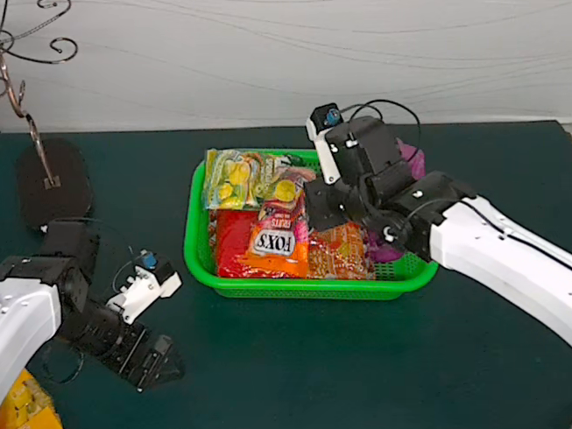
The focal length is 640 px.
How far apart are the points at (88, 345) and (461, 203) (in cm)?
44.2
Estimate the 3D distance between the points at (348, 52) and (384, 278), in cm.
45.1
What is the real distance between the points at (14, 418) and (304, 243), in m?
0.44
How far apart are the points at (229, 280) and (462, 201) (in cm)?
40.2
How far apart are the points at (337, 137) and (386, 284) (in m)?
0.35
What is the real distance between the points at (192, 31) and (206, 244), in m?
0.37
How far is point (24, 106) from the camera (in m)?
0.97
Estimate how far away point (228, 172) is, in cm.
101.7
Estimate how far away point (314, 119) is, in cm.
79.0
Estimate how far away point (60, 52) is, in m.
0.88
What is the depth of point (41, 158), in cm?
108.4
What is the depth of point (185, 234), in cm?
96.5
